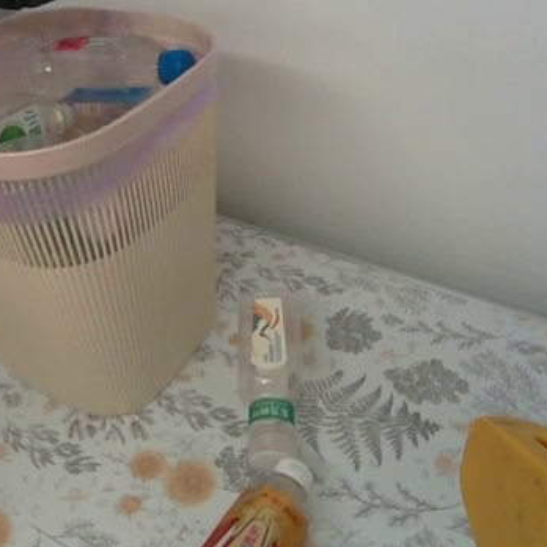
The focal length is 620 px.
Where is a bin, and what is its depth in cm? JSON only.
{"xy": [76, 245], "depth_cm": 44.0}
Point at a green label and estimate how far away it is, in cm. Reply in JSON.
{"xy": [264, 407], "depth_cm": 52.4}
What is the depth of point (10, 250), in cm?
44.9
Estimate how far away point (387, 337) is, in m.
0.629
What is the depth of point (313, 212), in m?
0.795
